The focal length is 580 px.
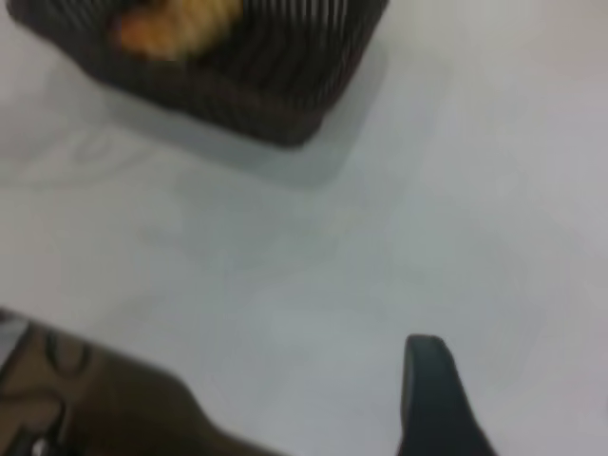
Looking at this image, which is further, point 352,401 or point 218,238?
point 218,238

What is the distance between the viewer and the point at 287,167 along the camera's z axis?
20.52 inches

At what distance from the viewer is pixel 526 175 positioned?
514 millimetres

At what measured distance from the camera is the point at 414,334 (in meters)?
0.44

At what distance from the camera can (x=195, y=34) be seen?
1.748ft

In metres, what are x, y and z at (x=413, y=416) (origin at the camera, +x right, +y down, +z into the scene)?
(0.018, 0.029, 0.093)

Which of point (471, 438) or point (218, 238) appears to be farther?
point (218, 238)

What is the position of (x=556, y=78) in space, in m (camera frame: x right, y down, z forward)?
(0.250, -0.150, 0.567)

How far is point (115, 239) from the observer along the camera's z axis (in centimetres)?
48.8

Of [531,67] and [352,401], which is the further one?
[531,67]

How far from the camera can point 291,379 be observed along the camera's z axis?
0.43 m

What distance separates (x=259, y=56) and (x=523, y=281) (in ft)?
1.06

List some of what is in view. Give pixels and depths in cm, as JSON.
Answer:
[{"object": "bread", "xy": [176, 23], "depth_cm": 52.2}, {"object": "basket", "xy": [285, 104], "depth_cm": 42.9}]

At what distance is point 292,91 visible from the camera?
1.809 ft

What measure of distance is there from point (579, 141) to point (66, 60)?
1.645ft

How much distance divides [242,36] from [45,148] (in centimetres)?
21.9

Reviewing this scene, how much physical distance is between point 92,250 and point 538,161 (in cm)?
39.5

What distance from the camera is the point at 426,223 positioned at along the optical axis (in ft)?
1.61
